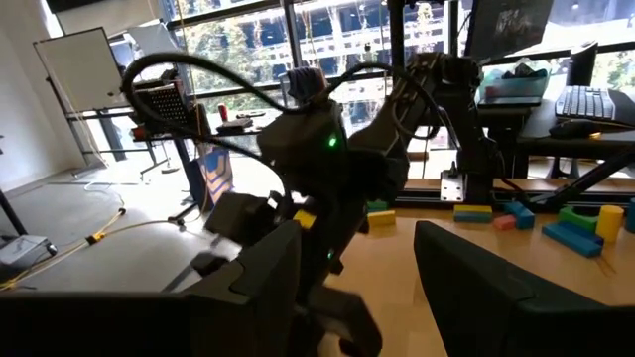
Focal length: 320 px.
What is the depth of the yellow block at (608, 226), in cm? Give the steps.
Actual size ≈ 6.4 cm
Endpoints: (606, 241), (613, 206)
Apparent size = √((613 - 606)² + (241 - 206)²) = 36 px
Distance from the camera = focal length × actual size / apparent size = 320 × 6.4 / 36 = 56.9 cm
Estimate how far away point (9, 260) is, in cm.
233.5
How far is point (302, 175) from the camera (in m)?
0.256
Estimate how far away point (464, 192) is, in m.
0.745
